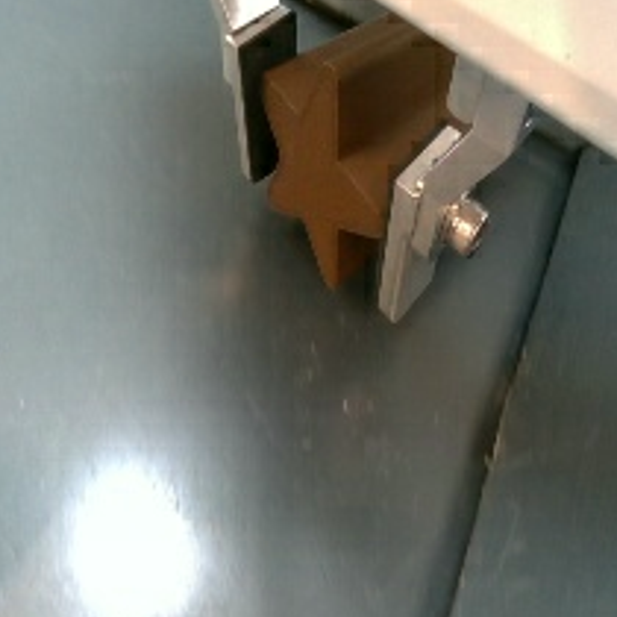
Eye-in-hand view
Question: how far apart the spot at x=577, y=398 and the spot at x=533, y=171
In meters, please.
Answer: 0.101 m

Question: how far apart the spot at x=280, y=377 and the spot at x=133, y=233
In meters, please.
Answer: 0.064 m

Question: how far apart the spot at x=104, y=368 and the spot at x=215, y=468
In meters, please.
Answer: 0.041 m

